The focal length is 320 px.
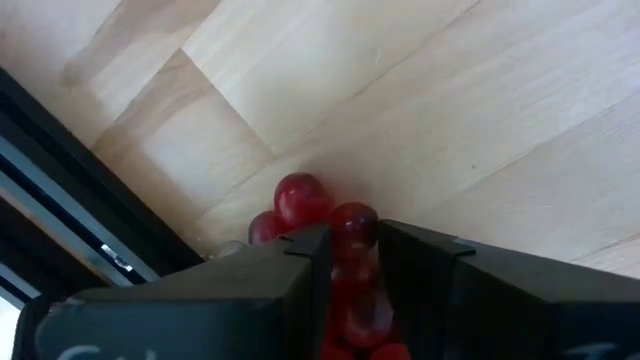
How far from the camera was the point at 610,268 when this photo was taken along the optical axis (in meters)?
0.11

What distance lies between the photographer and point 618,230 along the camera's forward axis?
105 mm

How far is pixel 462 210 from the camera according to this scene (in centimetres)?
10.9

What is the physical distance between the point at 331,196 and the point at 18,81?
0.11 m

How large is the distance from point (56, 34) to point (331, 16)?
0.09m

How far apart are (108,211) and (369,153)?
0.302 ft

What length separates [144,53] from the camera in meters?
0.10

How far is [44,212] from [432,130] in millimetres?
132

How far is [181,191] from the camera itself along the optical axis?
0.12 meters

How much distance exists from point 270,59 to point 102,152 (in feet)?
0.24

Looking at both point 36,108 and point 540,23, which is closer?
point 540,23

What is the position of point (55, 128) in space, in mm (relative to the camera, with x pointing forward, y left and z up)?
(110, 92, 19)

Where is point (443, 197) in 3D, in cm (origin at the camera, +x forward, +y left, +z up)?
(10.8, -4.0, -0.5)

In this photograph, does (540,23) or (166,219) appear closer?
(540,23)

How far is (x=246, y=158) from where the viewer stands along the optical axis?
111mm

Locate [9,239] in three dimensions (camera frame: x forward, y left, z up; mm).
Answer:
(127, 124, -22)

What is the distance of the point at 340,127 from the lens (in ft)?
0.34

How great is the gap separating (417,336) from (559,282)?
0.04 meters

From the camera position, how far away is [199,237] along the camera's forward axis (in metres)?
0.13

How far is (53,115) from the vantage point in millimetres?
113
